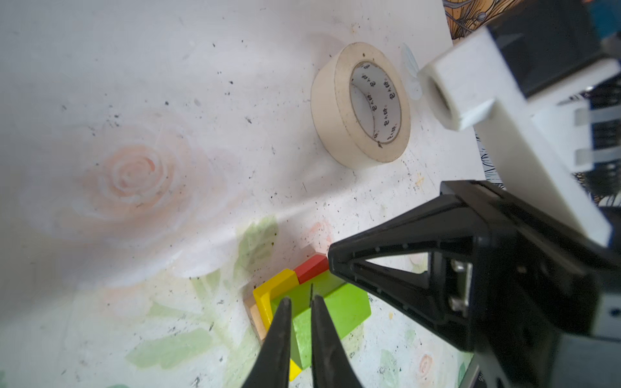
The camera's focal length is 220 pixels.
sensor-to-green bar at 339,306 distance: 139mm
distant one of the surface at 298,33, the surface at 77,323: The surface at 298,33
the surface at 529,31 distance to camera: 76mm
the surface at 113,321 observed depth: 124mm
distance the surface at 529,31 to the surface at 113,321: 228mm
